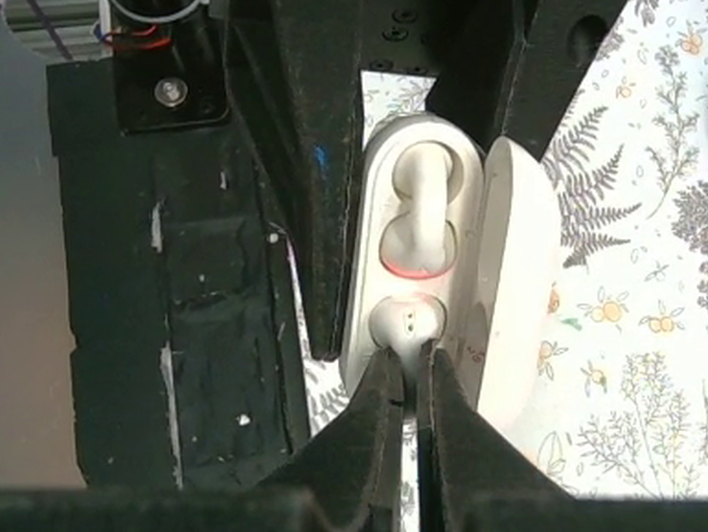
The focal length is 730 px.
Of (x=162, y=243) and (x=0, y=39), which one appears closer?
(x=162, y=243)

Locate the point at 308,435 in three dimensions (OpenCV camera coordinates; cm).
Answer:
(-2.6, 9.9, 42.6)

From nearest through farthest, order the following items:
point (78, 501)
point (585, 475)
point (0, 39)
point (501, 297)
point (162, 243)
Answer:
1. point (78, 501)
2. point (501, 297)
3. point (585, 475)
4. point (162, 243)
5. point (0, 39)

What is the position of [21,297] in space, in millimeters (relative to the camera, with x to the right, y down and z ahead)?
(-197, 19, 447)

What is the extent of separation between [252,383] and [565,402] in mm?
189

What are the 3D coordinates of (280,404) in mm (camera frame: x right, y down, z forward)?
(-43, 82, 434)

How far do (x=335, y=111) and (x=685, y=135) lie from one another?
1.363 feet

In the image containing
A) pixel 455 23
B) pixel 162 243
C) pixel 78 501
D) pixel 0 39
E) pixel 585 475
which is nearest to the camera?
pixel 78 501

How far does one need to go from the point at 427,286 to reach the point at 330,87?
4.4 centimetres

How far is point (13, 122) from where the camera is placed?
475 mm

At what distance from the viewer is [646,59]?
0.493 meters

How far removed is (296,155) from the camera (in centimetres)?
15.1

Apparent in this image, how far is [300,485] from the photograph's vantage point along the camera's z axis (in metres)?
0.080

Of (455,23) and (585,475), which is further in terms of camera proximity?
(585,475)

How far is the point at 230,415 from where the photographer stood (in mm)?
431

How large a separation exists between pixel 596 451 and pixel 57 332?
0.329m

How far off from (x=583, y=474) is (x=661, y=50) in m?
0.298

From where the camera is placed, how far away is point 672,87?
0.488 meters

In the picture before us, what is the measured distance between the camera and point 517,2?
0.454ft

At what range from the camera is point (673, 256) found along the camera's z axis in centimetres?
45.6

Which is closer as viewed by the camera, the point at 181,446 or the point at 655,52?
the point at 181,446

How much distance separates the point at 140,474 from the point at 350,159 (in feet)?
1.090

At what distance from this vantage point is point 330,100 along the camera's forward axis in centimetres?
13.8
